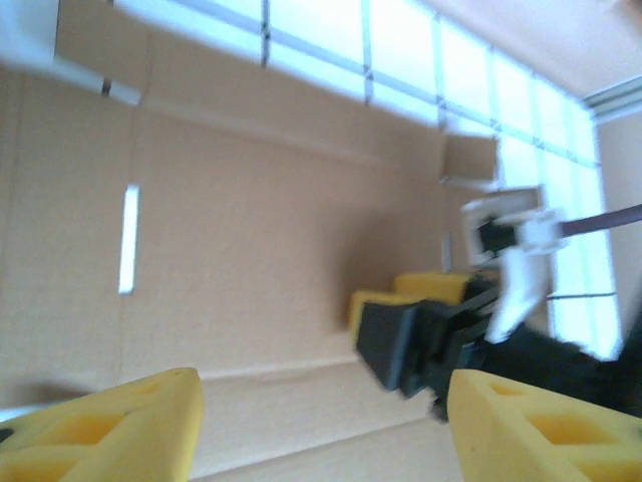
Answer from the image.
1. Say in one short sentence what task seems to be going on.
Robot grippers seem to be handling or folding a cardboard box.
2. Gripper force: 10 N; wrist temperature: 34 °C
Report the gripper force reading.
The gripper force reading is 10 N.
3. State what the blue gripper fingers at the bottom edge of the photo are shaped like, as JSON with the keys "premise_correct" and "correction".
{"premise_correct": false, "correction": "The gripper fingers at the bottom edge are yellow, not blue."}
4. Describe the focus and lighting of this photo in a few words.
Blurry, with bright, overexposed window light.
5. Point (580, 184) — depth (cm)?
57.7 cm
